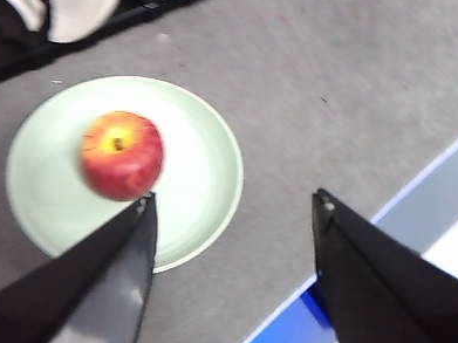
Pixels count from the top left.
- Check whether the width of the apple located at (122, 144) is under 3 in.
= yes
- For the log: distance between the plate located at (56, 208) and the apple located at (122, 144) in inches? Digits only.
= 3.3
